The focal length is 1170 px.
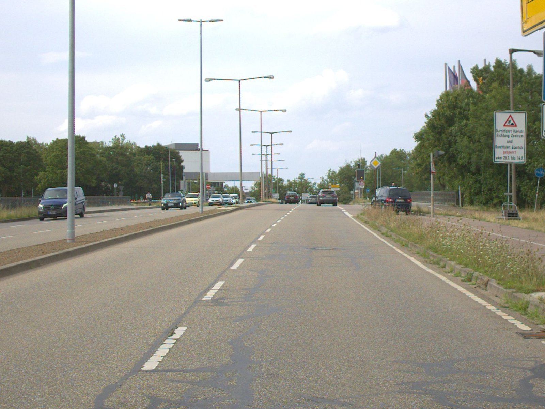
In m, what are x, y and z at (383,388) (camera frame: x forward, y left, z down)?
(8.69, -0.83, 1.36)

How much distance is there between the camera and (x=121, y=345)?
10919mm

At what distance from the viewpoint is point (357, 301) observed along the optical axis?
15.0 metres

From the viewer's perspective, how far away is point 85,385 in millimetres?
8768

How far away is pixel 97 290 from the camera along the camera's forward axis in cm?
1641

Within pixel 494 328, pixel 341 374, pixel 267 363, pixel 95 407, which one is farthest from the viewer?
pixel 494 328

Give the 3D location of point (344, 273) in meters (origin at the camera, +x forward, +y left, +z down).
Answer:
(19.98, -1.24, 1.16)

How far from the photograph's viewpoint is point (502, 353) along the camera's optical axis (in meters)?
10.5

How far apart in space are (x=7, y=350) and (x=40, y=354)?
44 centimetres

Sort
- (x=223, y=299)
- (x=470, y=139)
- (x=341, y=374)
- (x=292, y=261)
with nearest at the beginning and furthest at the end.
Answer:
1. (x=341, y=374)
2. (x=223, y=299)
3. (x=292, y=261)
4. (x=470, y=139)

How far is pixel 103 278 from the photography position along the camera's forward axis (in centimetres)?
1840

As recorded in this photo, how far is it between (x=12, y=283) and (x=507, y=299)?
734 cm

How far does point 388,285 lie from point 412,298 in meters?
1.91

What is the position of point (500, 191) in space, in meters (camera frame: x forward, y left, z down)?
(77.34, -15.16, -0.85)

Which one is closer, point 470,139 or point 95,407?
point 95,407

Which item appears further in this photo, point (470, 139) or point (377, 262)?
point (470, 139)

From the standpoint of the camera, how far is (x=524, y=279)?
1639 centimetres

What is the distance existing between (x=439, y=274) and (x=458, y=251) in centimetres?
240

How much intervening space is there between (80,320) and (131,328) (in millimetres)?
939

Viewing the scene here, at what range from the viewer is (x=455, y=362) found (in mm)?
10076

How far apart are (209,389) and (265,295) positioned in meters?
7.29

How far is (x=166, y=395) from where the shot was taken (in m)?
8.35

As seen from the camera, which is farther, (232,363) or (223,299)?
(223,299)
